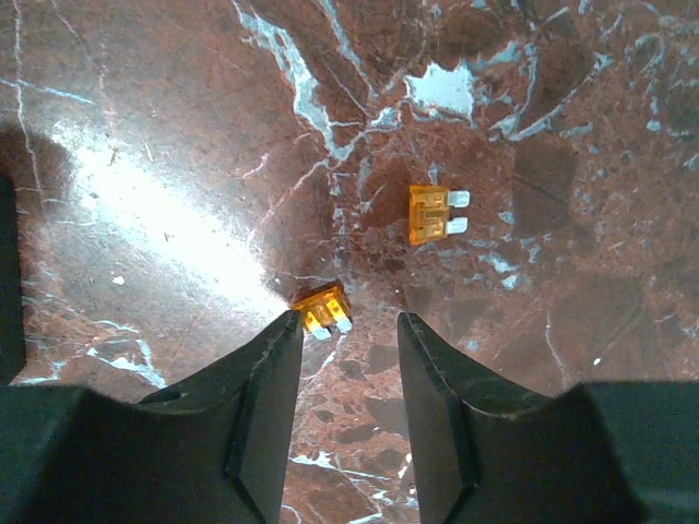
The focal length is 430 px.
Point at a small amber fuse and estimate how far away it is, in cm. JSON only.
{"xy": [430, 201], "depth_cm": 13.4}
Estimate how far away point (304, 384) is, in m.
0.172
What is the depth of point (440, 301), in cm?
15.5
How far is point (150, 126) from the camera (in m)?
0.123
